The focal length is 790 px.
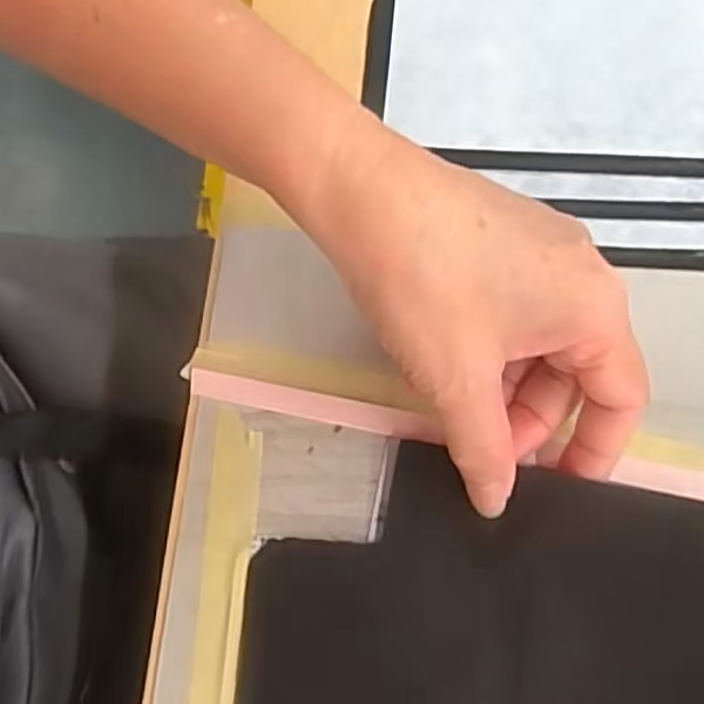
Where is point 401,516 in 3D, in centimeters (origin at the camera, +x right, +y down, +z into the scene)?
(1.8, 5.7, 29.3)

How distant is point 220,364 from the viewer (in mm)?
313

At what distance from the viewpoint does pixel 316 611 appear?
0.289m

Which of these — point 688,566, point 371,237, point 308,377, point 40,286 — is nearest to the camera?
point 371,237

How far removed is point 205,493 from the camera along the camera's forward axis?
0.302 metres

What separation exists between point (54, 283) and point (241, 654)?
0.247 meters

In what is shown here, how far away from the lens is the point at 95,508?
0.389m

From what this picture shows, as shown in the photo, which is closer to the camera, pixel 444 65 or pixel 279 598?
pixel 279 598

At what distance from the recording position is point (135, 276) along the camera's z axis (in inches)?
18.52

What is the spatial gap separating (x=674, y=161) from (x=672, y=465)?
0.125 meters

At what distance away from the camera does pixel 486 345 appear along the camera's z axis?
234 millimetres

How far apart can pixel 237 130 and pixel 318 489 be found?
5.48 inches

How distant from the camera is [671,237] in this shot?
314 millimetres

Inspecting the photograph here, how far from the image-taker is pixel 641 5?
0.345 m

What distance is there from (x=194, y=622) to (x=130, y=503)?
0.398 feet

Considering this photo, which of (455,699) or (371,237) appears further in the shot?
(455,699)

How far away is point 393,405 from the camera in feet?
0.998

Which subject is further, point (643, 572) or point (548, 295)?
point (643, 572)

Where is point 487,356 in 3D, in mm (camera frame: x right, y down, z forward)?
(40, 0, 237)

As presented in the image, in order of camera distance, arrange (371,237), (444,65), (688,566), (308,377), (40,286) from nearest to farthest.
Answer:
(371,237) → (688,566) → (308,377) → (444,65) → (40,286)

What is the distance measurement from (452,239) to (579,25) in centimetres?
19.1

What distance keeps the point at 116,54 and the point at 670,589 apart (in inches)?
9.68

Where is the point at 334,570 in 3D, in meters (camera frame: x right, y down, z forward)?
(-0.006, 0.075, 0.291)
